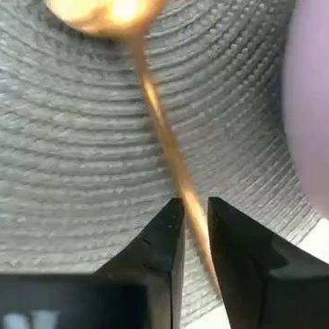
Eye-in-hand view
Question: how far up or down should you move the gripper, in its own frame, to line up on the gold spoon near [145, 82]?
[a] up 4.5 cm
[b] down 4.5 cm
Answer: [a]

Question: Forward distance along the tool axis, fingertips to the gold spoon near [145, 82] (centimeters)?
Answer: 1.8 cm

Question: lateral offset of the gold spoon near [145, 82] from the end effector's fingertips. (Unit: centimeters)
Answer: left 1.7 cm

